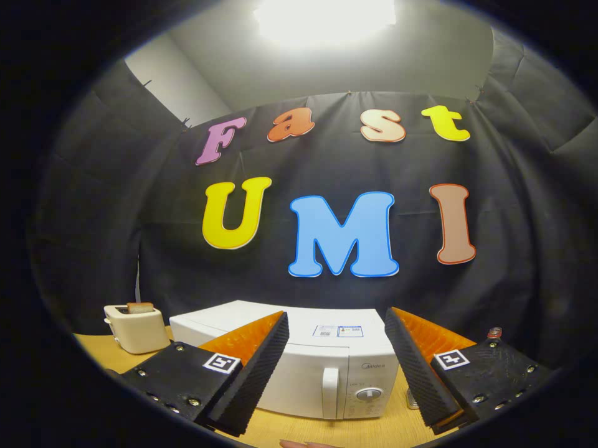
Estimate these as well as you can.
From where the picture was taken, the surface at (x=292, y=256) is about 63.2 centimeters away.
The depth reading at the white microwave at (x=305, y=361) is 23.2 centimeters.
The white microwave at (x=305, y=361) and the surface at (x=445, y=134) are 95.9 centimeters apart.
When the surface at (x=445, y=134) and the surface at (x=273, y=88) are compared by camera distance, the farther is the surface at (x=273, y=88).
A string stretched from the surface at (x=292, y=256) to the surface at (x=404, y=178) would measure 47.0 centimeters.
